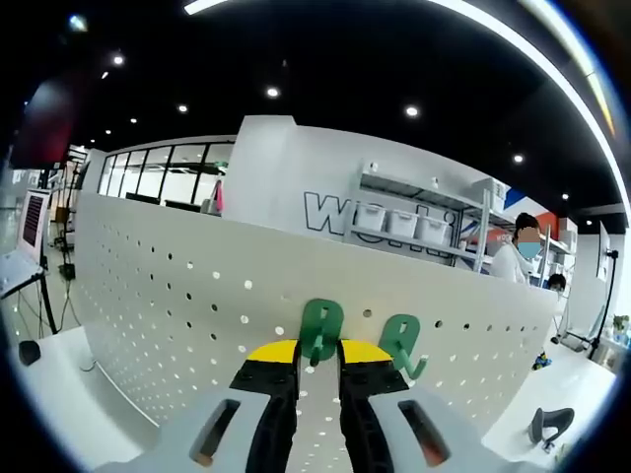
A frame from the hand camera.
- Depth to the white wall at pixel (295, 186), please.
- Close to 255.8 centimetres.
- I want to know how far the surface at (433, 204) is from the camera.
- The camera is 239.2 centimetres from the surface at (433, 204).
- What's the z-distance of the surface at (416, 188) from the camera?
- I'd estimate 200.2 centimetres.
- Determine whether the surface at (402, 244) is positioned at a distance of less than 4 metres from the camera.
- yes
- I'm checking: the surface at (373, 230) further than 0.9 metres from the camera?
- yes
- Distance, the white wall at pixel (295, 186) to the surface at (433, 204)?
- Around 180.8 centimetres.
